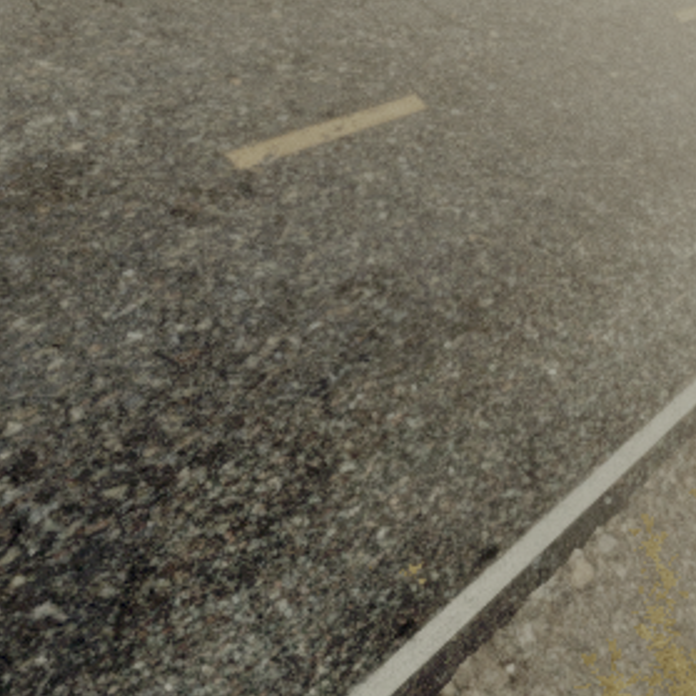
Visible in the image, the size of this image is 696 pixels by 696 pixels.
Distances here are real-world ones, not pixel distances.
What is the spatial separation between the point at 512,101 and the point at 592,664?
5.55 metres

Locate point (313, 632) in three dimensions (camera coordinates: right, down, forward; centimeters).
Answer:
(-20, 169, 453)

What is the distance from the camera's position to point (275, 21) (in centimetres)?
760

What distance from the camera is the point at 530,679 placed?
5.06 meters

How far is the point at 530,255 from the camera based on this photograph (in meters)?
7.14

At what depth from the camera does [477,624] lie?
16.5 feet

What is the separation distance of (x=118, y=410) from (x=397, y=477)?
6.10 feet

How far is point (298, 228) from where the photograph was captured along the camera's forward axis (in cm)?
624

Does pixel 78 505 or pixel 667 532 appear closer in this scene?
pixel 78 505

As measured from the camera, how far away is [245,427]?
5100 mm

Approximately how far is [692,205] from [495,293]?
10.8ft

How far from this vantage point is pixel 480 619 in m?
5.05

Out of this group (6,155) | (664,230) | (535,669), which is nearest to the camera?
(535,669)

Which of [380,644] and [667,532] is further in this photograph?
[667,532]

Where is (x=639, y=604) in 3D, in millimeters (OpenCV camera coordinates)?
(2207, 1951, 5738)

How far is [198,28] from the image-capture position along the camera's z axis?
7134 millimetres

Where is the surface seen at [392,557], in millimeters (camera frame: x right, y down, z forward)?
(294, 1370, 5003)

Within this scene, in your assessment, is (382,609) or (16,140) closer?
(382,609)

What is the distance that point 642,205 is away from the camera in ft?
27.1

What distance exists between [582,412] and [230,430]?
2957 mm

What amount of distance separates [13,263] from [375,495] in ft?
8.85

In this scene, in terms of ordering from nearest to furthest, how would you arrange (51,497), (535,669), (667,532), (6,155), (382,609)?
(51,497)
(382,609)
(535,669)
(6,155)
(667,532)

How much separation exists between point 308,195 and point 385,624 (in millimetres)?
3391
